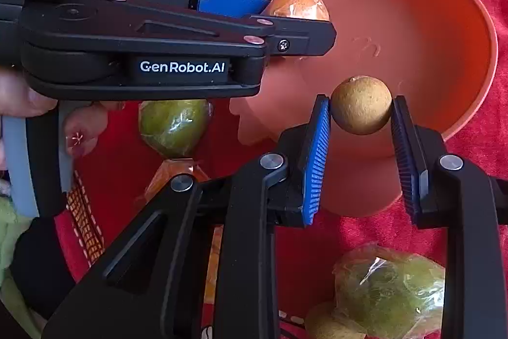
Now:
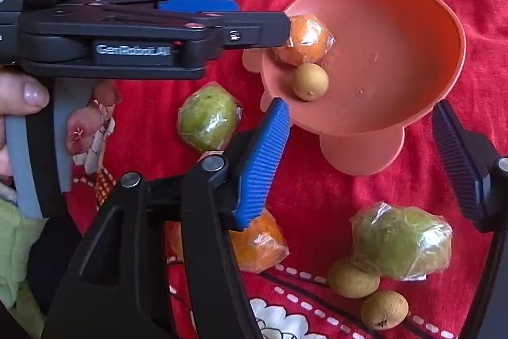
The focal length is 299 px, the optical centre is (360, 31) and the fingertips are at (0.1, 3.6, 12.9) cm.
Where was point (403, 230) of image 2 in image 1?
[400, 294]
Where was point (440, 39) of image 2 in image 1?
[463, 32]
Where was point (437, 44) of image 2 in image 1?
[458, 38]
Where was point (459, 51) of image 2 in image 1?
[490, 51]
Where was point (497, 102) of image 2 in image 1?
out of view
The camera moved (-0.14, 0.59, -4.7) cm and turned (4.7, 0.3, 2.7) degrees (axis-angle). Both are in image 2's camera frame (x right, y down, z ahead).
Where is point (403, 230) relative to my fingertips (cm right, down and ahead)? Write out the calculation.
In image 1: (400, 294)
Lens distortion: too large to triangulate
Depth ≈ 11.2 cm
Right of the camera ≈ 1.9 cm
Down from the camera ≈ 9.0 cm
Offset = (right, down, depth) - fingertips = (1.9, 9.0, 11.2) - (0.1, 3.6, 12.9) = (1.8, 5.4, -1.7) cm
Is that point where the fingertips would close? no
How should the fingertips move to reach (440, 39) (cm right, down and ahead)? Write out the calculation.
In image 1: (463, 32)
Lens distortion: small
Corrected for the turn = (463, 32) rotated by (-4.7, -0.3, -2.7) degrees = (462, 52)
Shift in x = 462 - 440 = 22 px
Pixels from centre = 462 - 360 = 102 px
Depth = (focal length · move right - pixels from centre · move ahead) / shift = (299 · (-0.14) - 102 · (-4.7)) / 22 = (-41.86 - (-479.4)) / 22 = 437.54 / 22 = 19.9 cm
Right of the camera ≈ 5.5 cm
Down from the camera ≈ 0.6 cm
Offset = (right, down, depth) - fingertips = (5.5, 0.6, 19.9) - (0.1, 3.6, 12.9) = (5.4, -3.0, 7.0) cm
Is that point where the fingertips would close? no
